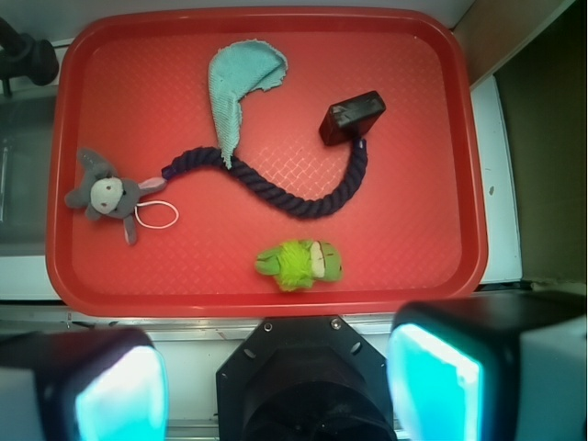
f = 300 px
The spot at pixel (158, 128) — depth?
approx. 11.4 inches

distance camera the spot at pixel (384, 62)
approx. 11.7 inches

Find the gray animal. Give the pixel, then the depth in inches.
(106, 195), 9.9 inches

